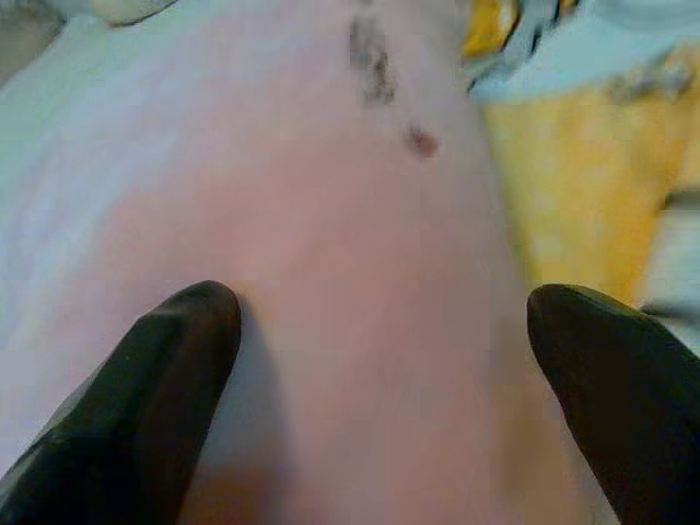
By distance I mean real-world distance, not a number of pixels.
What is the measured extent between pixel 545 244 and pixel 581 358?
0.339 feet

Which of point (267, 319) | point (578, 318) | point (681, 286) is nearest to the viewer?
point (578, 318)

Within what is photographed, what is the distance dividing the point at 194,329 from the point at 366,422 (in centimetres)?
4.1

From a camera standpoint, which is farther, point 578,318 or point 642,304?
point 642,304

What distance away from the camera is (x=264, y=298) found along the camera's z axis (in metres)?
0.108

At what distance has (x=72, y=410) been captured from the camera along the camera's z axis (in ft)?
0.199

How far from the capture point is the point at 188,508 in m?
0.084

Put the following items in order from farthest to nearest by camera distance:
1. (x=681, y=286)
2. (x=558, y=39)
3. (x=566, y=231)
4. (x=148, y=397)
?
(x=558, y=39), (x=566, y=231), (x=681, y=286), (x=148, y=397)

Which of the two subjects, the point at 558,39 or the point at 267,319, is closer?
the point at 267,319

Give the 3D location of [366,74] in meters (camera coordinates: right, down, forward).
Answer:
(0.006, -0.067, 0.160)

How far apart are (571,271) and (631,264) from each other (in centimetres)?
1.9

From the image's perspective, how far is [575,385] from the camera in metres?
0.086

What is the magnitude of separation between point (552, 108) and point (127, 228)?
0.209 m

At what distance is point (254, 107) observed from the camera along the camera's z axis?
14.4cm

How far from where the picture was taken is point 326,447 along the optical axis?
9.2 cm

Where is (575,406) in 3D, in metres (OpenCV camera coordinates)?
(0.044, 0.028, 0.086)

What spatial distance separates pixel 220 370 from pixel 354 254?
4.4 centimetres

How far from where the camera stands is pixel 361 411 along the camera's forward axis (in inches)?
3.76

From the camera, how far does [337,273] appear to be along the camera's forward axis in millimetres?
111

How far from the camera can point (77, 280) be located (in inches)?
4.41

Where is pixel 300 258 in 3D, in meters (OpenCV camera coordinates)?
(-0.012, 0.000, 0.112)

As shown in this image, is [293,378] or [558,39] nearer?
[293,378]

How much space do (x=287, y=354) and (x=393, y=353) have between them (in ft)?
0.079
